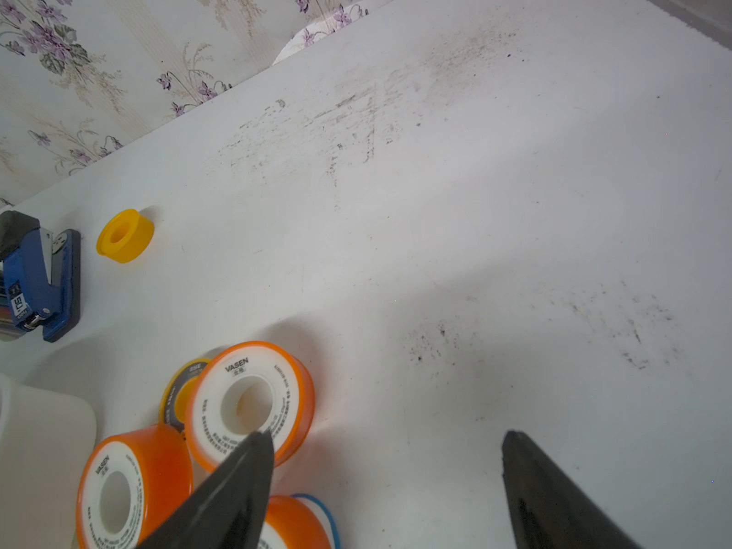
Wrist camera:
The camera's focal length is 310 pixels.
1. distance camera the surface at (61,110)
478 millimeters
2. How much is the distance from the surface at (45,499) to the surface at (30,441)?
37 millimeters
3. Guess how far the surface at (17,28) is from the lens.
406 millimeters
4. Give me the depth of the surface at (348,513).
174 millimeters
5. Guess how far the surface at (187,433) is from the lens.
188 millimeters
